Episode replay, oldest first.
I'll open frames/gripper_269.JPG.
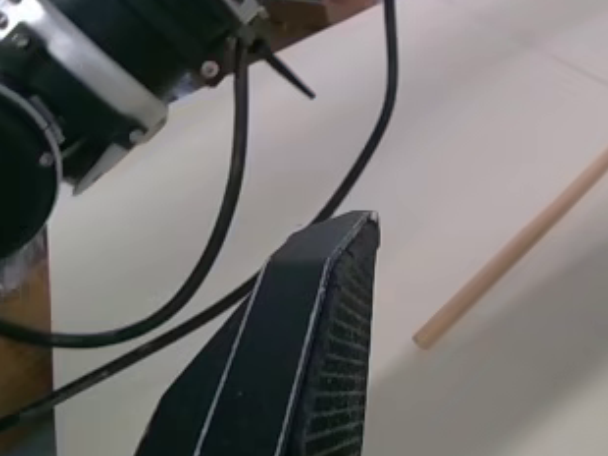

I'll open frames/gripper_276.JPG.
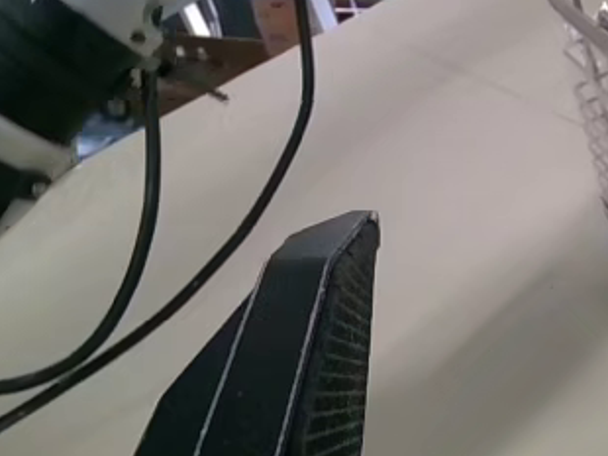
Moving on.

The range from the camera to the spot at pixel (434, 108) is 0.557 m.
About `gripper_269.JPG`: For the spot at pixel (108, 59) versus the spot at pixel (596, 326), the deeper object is the spot at pixel (596, 326).
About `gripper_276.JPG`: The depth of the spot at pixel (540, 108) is 0.500 m.
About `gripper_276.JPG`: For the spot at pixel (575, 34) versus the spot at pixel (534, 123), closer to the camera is the spot at pixel (575, 34).
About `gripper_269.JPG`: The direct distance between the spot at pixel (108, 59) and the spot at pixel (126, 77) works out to 0.008 m.
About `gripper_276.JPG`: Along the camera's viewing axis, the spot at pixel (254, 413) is 0.064 m out.
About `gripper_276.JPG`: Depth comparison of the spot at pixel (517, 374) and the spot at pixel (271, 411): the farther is the spot at pixel (517, 374).
